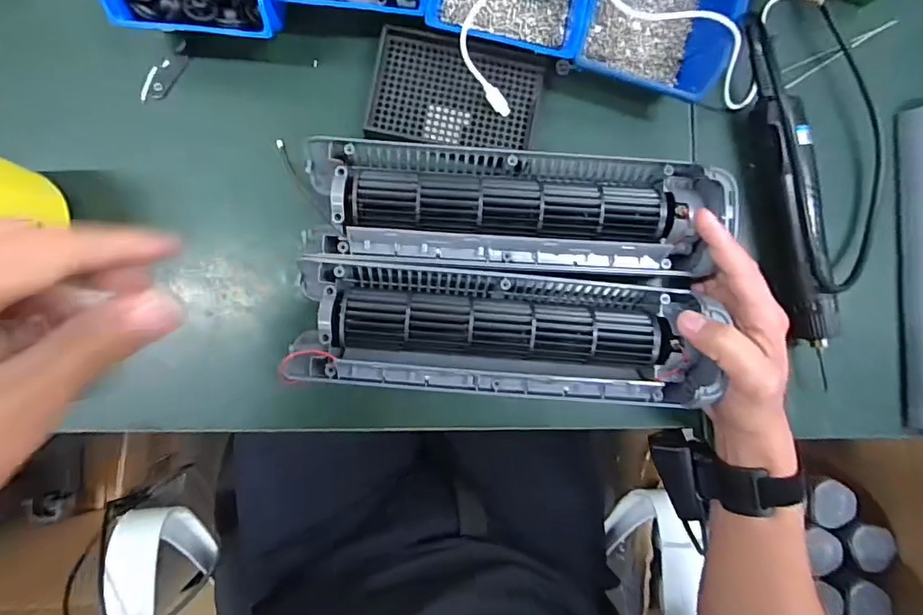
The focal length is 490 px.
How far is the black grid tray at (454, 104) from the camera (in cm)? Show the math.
Opposite edges: (372, 78), (537, 107)
Real size ≈ 13.5 cm
Apparent size = √((537 − 372)² + (107 − 78)²) = 168 px
Depth = focal length × real size ÷ apparent size = 490 × 13.5 ÷ 168 = 39.4 cm
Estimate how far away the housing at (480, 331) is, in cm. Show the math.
Opposite edges: (292, 344), (723, 381)
Real size ≈ 31.5 cm
Apparent size = √((723 − 292)² + (381 − 344)²) = 433 px
Depth = focal length × real size ÷ apparent size = 490 × 31.5 ÷ 433 = 35.6 cm
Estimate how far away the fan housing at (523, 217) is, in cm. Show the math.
Opposite edges: (314, 192), (737, 223)
Real size ≈ 31.2 cm
Apparent size = √((737 − 314)² + (223 − 192)²) = 424 px
Depth = focal length × real size ÷ apparent size = 490 × 31.2 ÷ 424 = 36.1 cm
